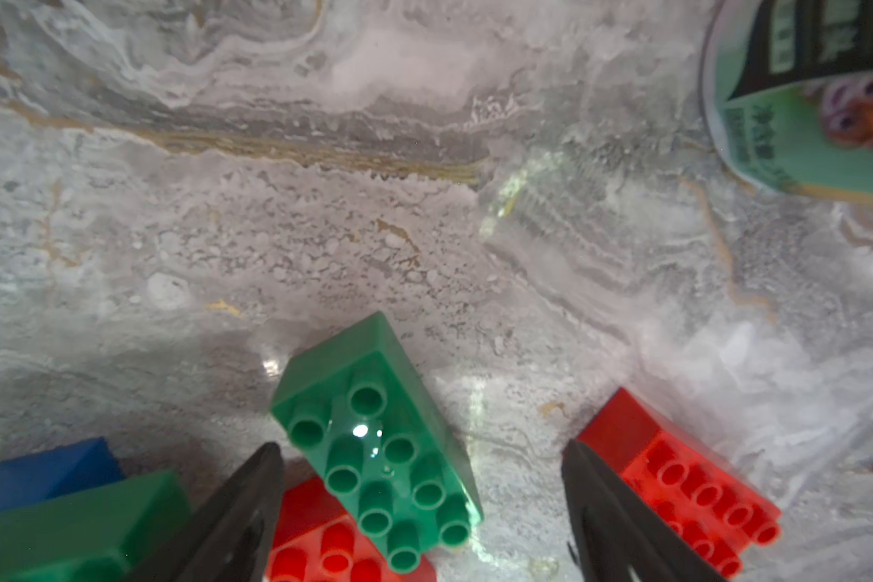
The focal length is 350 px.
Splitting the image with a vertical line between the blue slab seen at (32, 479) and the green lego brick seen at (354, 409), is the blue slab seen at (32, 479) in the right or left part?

left

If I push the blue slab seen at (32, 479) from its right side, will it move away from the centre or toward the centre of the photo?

away from the centre

